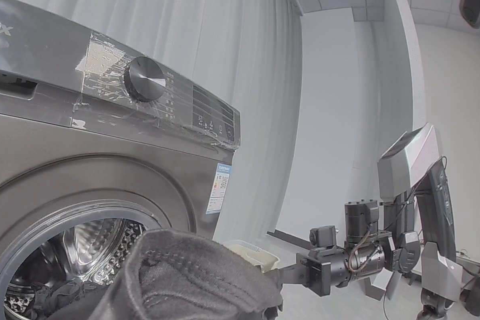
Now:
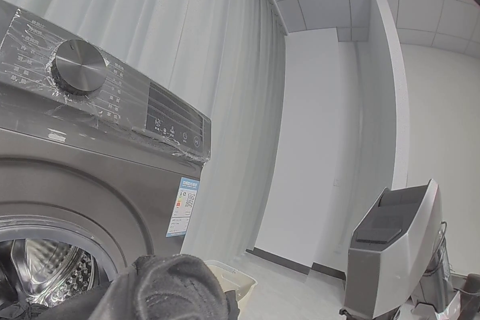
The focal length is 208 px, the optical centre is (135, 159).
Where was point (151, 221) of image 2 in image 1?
[195, 200]
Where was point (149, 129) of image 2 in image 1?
[195, 125]
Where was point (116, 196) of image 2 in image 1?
[170, 181]
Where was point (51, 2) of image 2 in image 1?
[77, 2]
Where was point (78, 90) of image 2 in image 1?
[146, 98]
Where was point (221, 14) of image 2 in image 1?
[237, 0]
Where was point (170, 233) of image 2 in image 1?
[209, 211]
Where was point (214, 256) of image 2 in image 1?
[237, 238]
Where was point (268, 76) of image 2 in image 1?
[285, 59]
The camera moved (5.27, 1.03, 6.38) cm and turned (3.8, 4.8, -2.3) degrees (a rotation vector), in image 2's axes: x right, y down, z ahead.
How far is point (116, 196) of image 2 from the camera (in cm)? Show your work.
In image 1: (170, 181)
Lens distortion: small
Without the rotation = (170, 181) rotated by (-3.8, -4.8, 2.3) degrees = (151, 196)
Parallax in x = 151 − 116 = 35 px
Pixels from centre = 151 − 135 = 16 px
Depth = (focal length × move right − pixels from centre × move ahead) ÷ parallax = (208 × 5.27 − 16 × 6.38) ÷ 35 = (1096.16 − 102.08) ÷ 35 = 994.08 ÷ 35 = 28.4 cm
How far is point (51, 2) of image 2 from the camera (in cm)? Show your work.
In image 1: (77, 2)
Lens distortion: too large to triangulate
Depth ≈ 62.1 cm
